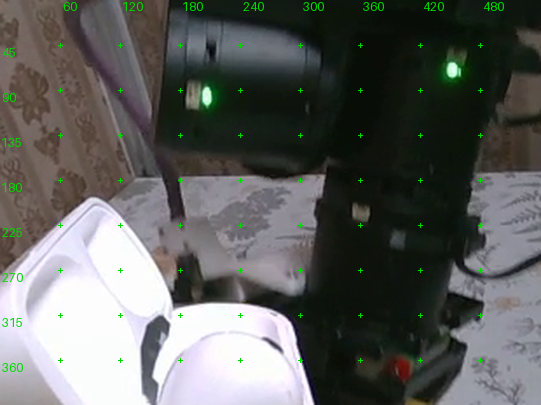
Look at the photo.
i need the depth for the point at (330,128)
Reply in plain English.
Close to 24 centimeters.
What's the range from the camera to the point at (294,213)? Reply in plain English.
Estimated at 73 centimeters.
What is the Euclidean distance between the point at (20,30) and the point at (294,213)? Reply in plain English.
I get 39 centimeters.
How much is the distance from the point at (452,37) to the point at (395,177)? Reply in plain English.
approx 5 centimeters
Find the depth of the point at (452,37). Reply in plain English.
Around 24 centimeters.
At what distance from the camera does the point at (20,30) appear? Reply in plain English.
It's 80 centimeters away.
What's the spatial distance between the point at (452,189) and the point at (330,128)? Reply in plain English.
It comes to 5 centimeters.
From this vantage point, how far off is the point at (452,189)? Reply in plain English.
The point at (452,189) sits about 26 centimeters away.
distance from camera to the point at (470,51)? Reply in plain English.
I'd estimate 24 centimeters.
